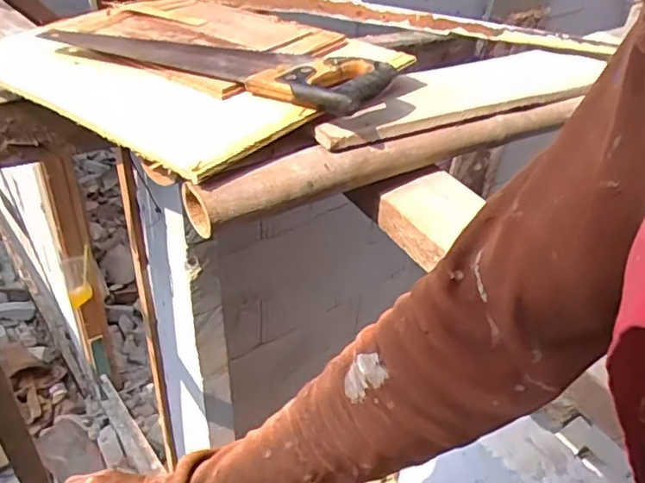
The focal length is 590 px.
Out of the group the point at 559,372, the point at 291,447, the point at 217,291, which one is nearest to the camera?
the point at 559,372

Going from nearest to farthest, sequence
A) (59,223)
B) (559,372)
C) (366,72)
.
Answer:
(559,372)
(366,72)
(59,223)

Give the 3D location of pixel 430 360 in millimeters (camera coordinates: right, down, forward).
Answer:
(61, 67, 329)

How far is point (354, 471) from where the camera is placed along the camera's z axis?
0.357 m

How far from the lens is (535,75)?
101.4 centimetres

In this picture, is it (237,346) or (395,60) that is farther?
(237,346)

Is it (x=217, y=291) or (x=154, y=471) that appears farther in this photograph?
(x=154, y=471)

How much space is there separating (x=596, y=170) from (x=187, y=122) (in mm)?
596

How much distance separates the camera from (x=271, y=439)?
0.366 meters

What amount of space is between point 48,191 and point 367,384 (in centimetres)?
205.8

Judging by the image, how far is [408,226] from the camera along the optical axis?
68.5 centimetres

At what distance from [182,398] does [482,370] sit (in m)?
1.361

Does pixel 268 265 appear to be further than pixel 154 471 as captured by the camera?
No

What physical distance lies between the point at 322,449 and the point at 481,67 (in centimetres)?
77.5

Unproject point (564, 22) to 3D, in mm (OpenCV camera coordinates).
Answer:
(757, -684, 1834)

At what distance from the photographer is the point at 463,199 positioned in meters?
0.695

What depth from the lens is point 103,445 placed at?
254.3 centimetres

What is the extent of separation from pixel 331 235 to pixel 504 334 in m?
1.375

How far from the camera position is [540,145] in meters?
0.838

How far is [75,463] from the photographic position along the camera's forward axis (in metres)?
2.470

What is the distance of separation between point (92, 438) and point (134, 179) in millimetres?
1762

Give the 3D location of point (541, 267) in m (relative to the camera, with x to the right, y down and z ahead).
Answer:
(0.104, 0.012, 0.278)

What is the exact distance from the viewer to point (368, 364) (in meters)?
0.347
